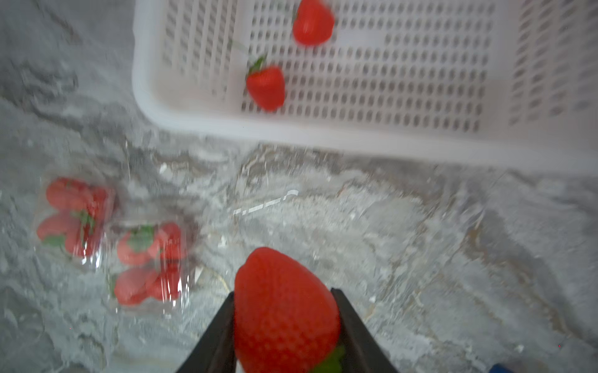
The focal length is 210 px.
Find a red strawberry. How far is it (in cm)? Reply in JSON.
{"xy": [287, 320], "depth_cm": 6.6}
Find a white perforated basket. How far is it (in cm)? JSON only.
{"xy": [447, 80], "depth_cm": 22.9}
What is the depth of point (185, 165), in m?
0.269
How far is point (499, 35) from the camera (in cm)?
22.1
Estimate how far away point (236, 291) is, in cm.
8.0
